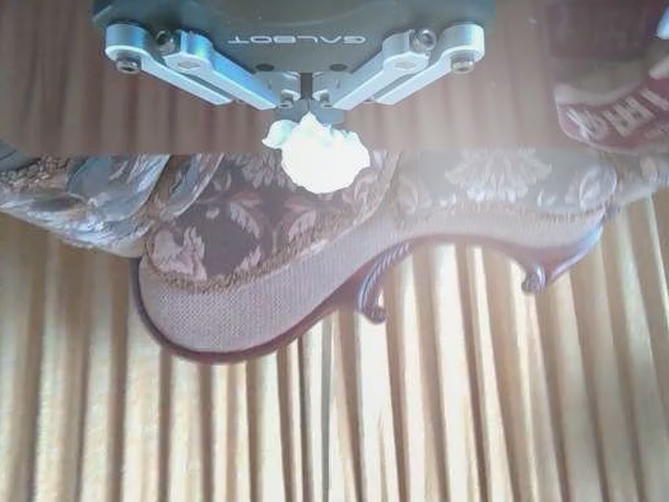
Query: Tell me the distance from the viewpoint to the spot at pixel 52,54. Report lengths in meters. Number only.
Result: 0.34
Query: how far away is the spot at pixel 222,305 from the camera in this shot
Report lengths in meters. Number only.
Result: 1.60
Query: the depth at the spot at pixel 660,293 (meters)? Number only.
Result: 2.29
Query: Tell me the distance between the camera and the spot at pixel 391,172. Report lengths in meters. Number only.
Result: 1.51
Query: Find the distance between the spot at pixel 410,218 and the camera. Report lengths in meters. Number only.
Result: 1.55
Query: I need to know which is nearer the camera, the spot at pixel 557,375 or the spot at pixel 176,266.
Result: spot at pixel 176,266
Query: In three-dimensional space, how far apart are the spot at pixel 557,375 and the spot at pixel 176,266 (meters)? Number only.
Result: 1.74
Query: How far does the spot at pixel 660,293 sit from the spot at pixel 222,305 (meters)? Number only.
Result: 1.99
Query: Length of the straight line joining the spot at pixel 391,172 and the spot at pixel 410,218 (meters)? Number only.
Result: 0.16
